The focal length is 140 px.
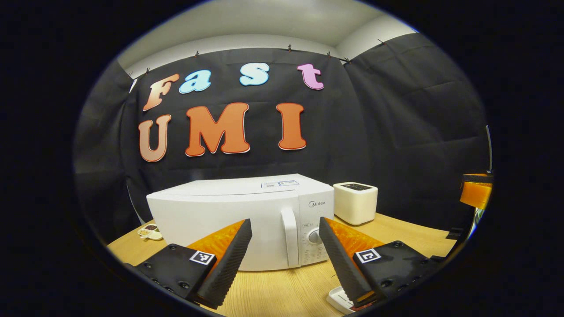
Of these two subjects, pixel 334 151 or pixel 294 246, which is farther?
pixel 334 151

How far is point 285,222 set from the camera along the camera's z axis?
0.698ft

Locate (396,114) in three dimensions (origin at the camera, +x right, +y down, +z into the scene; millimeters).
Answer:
(870, -393, 747)

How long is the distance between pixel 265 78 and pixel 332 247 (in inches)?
38.70

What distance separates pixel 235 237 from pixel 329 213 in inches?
7.54

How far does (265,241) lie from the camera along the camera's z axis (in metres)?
0.228

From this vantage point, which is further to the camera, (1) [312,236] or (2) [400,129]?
(2) [400,129]

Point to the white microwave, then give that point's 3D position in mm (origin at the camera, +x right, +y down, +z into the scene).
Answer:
(229, 219), at (-94, 121, 219)

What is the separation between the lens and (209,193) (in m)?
0.265

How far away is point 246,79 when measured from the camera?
2.441 feet

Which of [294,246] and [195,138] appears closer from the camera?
[294,246]

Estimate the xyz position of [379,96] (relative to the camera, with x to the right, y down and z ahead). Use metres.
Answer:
(0.761, -0.568, 0.793)

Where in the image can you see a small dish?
[149, 230]

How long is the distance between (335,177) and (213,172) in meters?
0.663

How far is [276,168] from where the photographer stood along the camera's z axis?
74.0 centimetres

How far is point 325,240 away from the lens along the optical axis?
0.120m

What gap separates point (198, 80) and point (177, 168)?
66.3cm

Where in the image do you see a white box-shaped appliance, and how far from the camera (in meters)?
(355,203), 0.433 meters

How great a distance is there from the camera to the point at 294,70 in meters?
0.822

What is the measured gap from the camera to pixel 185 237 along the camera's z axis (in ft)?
0.667
